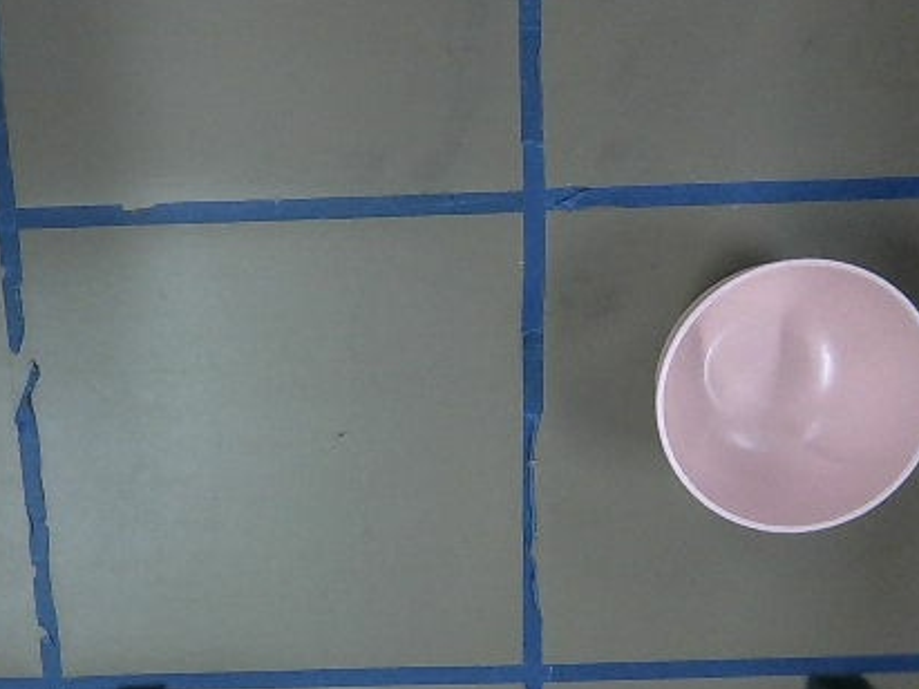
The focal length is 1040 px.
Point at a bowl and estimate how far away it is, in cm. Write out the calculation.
Position in the image: (799, 372)
Edges: (798, 260), (798, 531)
Span in the image = 531 - 260 = 271 px
Physical span: about 11.9 cm
Depth = focal length * physical span / span in the image = 1040 * 11.9 / 271 = 45.7 cm
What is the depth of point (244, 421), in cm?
50.0
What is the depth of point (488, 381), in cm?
49.5
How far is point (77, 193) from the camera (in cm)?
47.9
